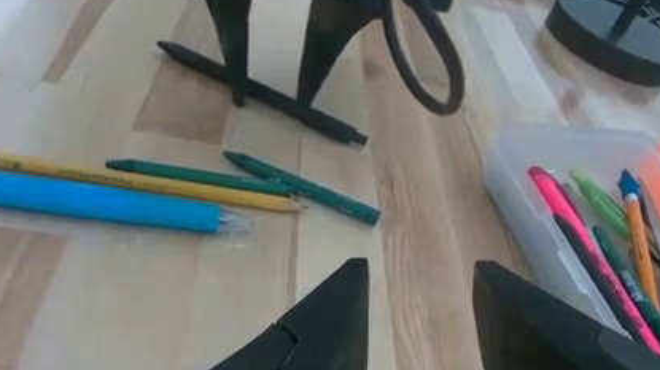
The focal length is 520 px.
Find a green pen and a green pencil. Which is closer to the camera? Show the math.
Green pen: pixel (267, 172), depth ≈ 27.2 cm
Green pencil: pixel (134, 165), depth ≈ 24.6 cm
Comparison: 24.6 < 27.2
Answer: green pencil
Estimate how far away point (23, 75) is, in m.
0.275
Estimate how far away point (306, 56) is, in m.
0.330
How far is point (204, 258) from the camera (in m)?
0.228
